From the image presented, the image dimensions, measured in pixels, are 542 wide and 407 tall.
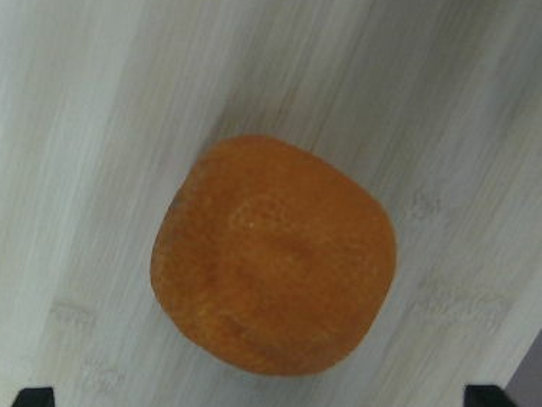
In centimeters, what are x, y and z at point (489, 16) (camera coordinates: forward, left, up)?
(22.6, -7.2, 6.2)

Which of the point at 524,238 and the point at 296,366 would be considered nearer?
the point at 296,366

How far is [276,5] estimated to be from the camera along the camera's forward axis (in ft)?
0.721

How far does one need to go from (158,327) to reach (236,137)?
0.307 feet

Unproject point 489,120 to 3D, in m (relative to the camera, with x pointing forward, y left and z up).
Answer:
(0.240, -0.076, 0.029)

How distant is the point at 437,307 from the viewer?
272 mm

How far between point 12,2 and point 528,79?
0.177m

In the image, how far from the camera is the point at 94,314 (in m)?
0.266

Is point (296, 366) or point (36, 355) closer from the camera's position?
point (296, 366)

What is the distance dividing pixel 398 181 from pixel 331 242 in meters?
0.065

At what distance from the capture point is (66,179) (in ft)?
0.791

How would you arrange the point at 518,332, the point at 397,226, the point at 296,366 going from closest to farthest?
the point at 296,366, the point at 397,226, the point at 518,332

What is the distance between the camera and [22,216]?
0.810ft

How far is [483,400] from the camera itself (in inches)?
5.66

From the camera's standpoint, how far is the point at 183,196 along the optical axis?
0.205 meters

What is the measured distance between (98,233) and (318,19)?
0.372 feet

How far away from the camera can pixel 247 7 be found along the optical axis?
0.220 meters

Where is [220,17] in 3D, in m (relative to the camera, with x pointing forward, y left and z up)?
(0.220, 0.017, 0.062)

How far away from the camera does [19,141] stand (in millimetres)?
234

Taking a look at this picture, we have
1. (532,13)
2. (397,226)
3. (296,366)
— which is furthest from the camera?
(397,226)

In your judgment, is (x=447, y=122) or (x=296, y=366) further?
(x=447, y=122)

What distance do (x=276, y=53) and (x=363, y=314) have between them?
9.1cm

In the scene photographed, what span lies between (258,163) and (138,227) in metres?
0.072
